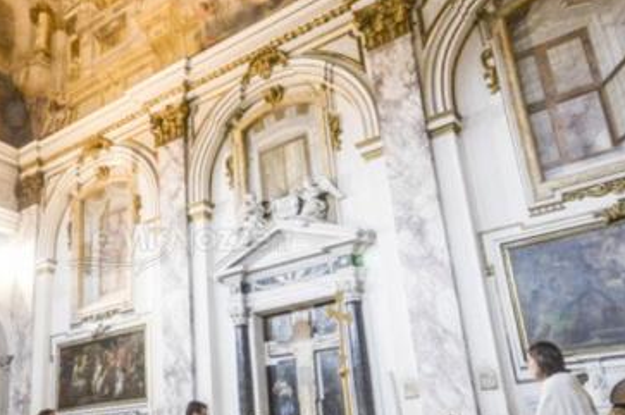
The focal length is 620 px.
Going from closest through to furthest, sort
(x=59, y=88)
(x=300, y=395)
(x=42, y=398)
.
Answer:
(x=300, y=395), (x=42, y=398), (x=59, y=88)

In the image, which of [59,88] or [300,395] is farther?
[59,88]

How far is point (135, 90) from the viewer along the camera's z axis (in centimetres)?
1287

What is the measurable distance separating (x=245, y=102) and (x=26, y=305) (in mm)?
6720

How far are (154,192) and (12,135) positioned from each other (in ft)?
16.6

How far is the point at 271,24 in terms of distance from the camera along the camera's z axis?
11.8 meters

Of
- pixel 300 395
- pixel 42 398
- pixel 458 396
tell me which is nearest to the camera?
pixel 458 396

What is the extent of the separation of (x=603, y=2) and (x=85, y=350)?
1041cm

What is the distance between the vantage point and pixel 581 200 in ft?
28.2

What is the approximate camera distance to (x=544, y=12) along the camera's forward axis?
9.85 m

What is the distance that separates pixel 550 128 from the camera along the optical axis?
30.3ft

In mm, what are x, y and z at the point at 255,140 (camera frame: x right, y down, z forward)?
(-1118, -1249, 11737)

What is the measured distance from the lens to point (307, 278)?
10.2 m

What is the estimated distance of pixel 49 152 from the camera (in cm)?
1411

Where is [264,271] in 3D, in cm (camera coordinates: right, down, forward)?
(-86, 110, 1063)

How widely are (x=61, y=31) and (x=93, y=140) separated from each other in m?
3.39

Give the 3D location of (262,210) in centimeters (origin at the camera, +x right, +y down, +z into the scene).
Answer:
(-92, 7, 1097)

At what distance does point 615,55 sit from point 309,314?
547 cm

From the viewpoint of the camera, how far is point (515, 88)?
9.54 metres

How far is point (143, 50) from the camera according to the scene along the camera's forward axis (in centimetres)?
1347

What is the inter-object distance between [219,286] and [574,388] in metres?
7.78

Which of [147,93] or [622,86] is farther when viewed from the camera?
[147,93]

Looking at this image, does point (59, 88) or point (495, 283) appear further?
point (59, 88)
